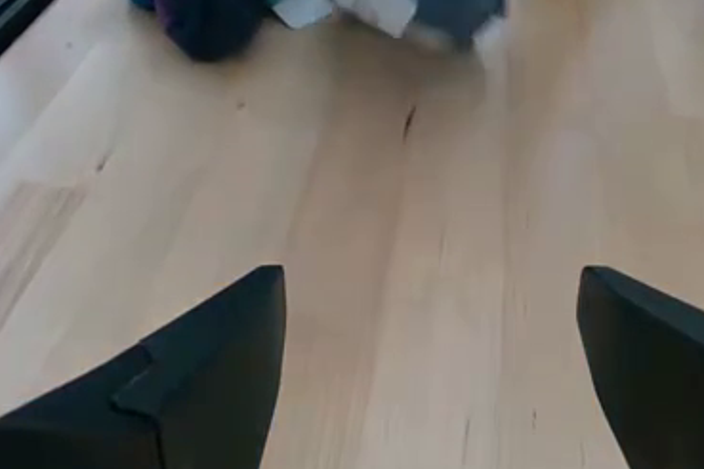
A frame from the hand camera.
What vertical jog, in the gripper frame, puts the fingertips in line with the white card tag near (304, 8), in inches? 1.3 in up
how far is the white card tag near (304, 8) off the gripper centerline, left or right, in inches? 2.3 in to the left
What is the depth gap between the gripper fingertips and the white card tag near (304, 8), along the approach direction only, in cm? About 31.3 cm
